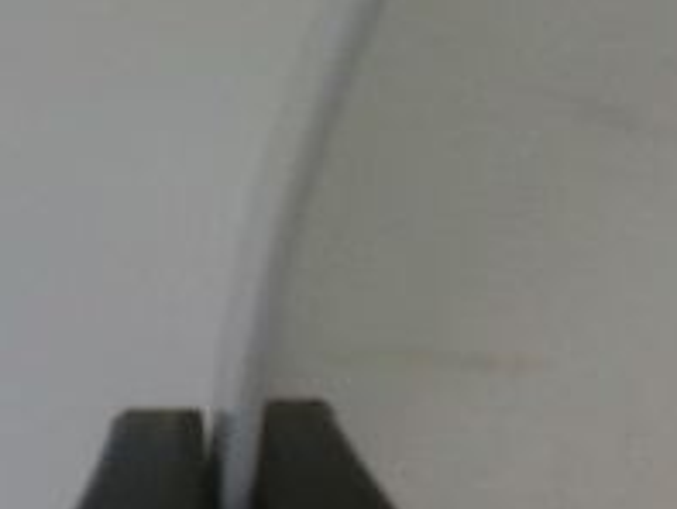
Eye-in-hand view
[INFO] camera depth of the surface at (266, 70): 269 millimetres
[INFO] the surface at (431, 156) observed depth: 141 millimetres
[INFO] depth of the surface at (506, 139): 142 millimetres
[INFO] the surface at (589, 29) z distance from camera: 141 millimetres
